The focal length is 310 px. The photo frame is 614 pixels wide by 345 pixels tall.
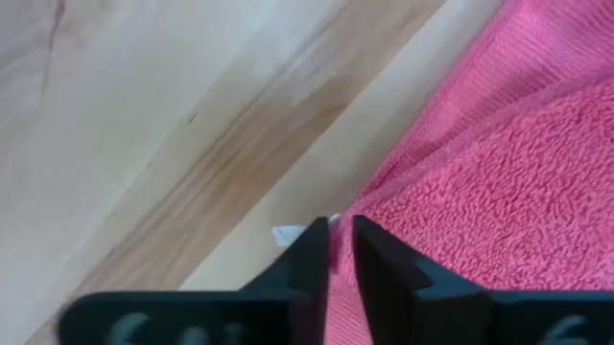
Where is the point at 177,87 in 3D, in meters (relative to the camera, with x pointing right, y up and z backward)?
(-0.050, 0.034, -0.118)

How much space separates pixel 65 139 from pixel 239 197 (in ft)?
0.244

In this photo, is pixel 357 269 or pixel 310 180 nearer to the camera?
pixel 357 269

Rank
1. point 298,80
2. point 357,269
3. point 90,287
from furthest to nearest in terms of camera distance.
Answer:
point 90,287 > point 298,80 > point 357,269

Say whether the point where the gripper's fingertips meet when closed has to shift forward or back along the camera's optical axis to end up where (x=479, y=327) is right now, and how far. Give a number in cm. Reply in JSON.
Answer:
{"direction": "back", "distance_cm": 7.2}

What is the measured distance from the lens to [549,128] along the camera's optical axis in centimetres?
10.7

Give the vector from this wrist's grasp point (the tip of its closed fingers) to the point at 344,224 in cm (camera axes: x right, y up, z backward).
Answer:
(0.4, 0.0, -1.1)

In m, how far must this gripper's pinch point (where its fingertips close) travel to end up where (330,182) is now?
0.022

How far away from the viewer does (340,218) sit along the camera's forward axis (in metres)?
0.123

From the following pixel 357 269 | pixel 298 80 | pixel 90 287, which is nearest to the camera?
pixel 357 269

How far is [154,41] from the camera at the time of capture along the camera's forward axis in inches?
4.53

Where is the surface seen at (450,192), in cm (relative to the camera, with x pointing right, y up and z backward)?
(5.2, -0.6, -11.4)

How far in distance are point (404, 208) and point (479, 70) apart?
5.5cm

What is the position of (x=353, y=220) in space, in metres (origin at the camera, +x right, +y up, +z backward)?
(0.014, -0.015, -0.101)

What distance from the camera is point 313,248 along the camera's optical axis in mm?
78

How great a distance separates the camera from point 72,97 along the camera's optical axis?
121 millimetres

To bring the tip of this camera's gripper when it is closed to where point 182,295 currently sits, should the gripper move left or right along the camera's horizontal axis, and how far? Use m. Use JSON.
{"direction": "left", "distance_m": 0.025}

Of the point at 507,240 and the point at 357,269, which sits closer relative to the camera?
the point at 357,269

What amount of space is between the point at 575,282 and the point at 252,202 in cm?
13.0

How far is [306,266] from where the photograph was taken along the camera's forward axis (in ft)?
0.224

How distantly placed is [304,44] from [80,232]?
12.4 centimetres

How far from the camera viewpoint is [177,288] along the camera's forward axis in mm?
138

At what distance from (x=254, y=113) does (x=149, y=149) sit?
0.046m

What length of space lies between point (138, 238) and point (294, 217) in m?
0.068

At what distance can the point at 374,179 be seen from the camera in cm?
11.8

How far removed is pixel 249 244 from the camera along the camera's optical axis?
131 millimetres

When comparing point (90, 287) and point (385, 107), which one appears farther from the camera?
point (90, 287)
